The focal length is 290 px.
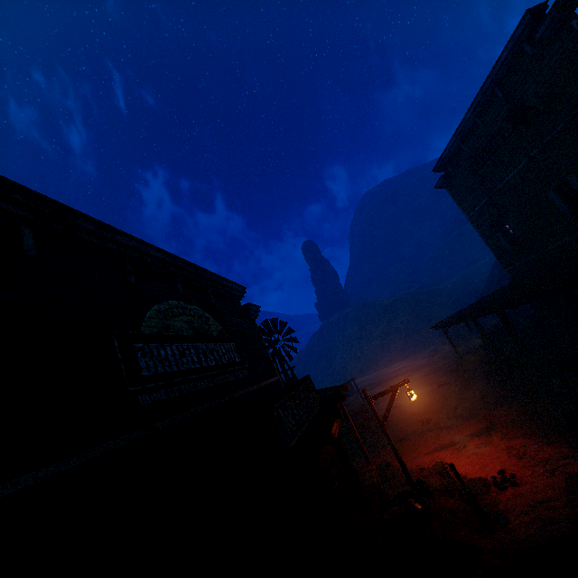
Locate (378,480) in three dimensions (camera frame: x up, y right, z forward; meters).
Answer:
(-6.43, 3.02, 9.73)

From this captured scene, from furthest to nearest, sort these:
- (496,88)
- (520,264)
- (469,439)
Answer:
(520,264) > (496,88) > (469,439)

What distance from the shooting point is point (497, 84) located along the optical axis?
515 inches

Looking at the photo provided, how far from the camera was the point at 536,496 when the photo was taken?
6.79m

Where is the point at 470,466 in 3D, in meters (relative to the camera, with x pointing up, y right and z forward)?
(-5.64, 5.78, 9.18)

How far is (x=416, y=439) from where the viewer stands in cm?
1310

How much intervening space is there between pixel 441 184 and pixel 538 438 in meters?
15.9

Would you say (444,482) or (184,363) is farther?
(444,482)

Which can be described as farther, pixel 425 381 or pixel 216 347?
pixel 425 381

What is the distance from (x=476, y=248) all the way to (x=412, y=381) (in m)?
56.5

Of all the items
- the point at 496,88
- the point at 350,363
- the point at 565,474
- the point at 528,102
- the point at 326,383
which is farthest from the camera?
the point at 326,383

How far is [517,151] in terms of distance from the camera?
45.0 ft

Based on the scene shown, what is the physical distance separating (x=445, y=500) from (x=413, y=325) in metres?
44.7

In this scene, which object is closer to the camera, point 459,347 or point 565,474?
point 565,474

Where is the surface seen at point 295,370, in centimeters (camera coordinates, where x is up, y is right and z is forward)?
(-2206, 183, 7800)

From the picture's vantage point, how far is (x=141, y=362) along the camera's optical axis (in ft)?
17.1

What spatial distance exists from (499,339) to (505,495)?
48.4ft

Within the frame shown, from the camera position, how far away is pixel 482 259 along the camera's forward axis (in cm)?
6412

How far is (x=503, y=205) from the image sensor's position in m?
15.8

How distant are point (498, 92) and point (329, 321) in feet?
219

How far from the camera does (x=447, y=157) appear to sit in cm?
1780

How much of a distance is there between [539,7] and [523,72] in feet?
6.54

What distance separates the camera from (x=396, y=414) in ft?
59.9
